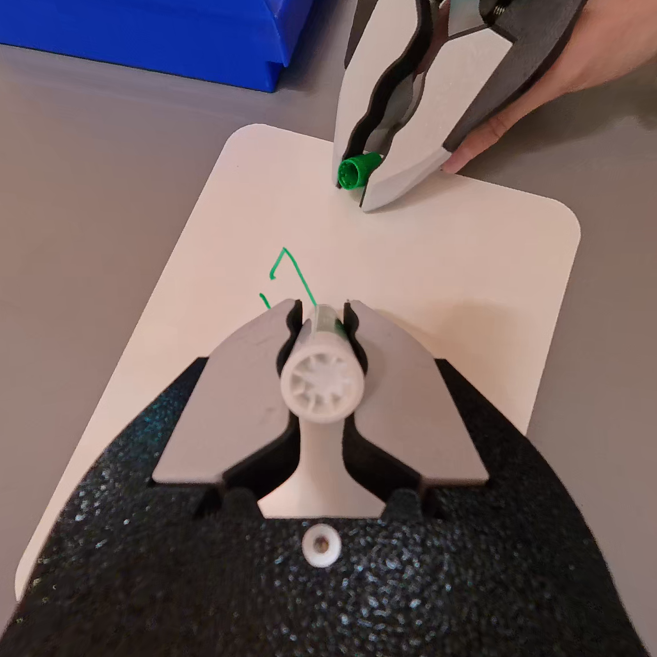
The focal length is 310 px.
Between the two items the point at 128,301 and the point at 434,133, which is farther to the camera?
the point at 128,301

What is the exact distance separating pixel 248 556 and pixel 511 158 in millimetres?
242

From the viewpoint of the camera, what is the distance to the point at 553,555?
52 millimetres

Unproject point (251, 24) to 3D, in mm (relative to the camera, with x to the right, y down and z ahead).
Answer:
(-44, -171, 177)

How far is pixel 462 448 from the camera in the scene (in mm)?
68

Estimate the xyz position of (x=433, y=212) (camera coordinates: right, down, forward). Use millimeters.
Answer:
(65, -71, 195)

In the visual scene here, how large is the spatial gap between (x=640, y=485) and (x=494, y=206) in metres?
0.17

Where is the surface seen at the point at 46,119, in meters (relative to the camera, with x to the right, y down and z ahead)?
(-0.215, -0.158, 0.237)

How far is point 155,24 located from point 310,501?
0.30 metres

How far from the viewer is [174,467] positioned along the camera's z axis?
63 mm

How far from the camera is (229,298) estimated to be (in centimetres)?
19.5

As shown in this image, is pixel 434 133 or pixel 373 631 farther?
pixel 434 133

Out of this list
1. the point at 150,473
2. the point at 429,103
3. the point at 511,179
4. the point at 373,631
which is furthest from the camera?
the point at 511,179

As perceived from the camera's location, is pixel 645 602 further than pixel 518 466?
Yes

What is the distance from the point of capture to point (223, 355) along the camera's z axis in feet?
0.31

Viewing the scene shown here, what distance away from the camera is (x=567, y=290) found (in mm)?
180

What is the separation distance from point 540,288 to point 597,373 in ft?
0.18

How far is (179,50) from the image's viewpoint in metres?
0.21

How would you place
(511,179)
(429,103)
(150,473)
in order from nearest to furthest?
1. (150,473)
2. (429,103)
3. (511,179)

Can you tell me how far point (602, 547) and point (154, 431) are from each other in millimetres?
208

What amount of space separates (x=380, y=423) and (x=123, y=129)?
11.02 inches

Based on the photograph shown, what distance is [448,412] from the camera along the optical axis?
77 millimetres

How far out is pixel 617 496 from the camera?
157 millimetres
